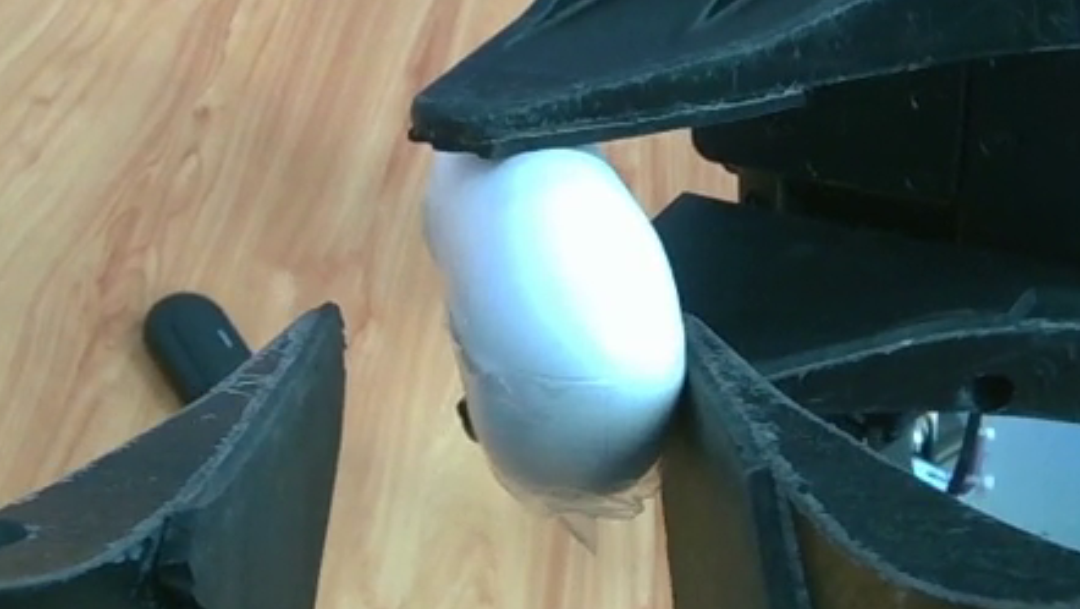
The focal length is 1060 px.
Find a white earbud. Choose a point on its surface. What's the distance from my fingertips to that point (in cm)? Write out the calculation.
Where the fingertips would meet: pixel (497, 327), depth ≈ 14.9 cm
White earbud: pixel (550, 255), depth ≈ 12.0 cm
Forward = object depth - fingertip depth = 12.0 - 14.9 = -2.9 cm
Right of the fingertips ≈ 0.6 cm
Down from the fingertips ≈ -1.2 cm
Distance = √(forward² + right² + down²) = √((-2.9)² + 0.6² + (-1.2)²) = 3.2 cm
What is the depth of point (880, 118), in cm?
18.0
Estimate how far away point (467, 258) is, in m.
0.124
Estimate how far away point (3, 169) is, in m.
0.506
